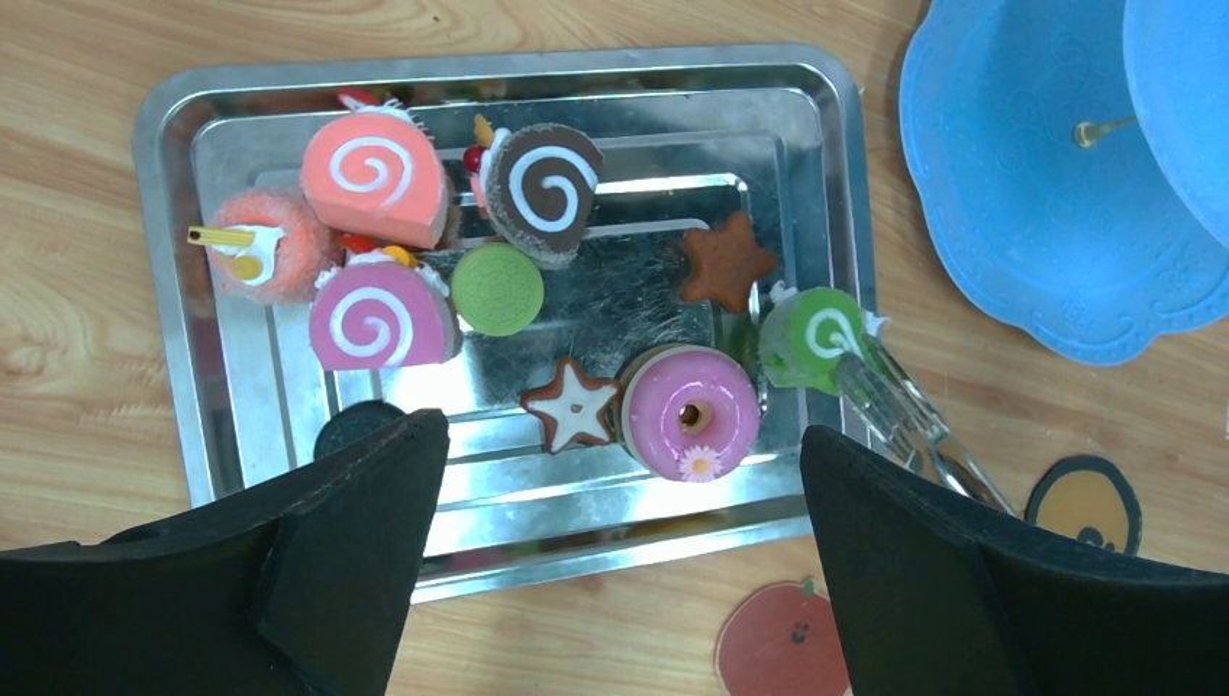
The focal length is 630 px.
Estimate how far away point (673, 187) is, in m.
0.325
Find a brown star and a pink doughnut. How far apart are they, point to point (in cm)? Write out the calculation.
Brown star: at (731, 261), depth ≈ 31.4 cm
Pink doughnut: at (689, 412), depth ≈ 33.1 cm
Gap in the image plane ≈ 7.9 cm
Depth gap = 33.1 − 31.4 = 1.7 cm
Distance = √(gap in the image plane² + depth gap²) = √(7.9² + 1.7²) = 8.1 cm
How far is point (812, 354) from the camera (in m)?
0.288
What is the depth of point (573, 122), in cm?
31.5
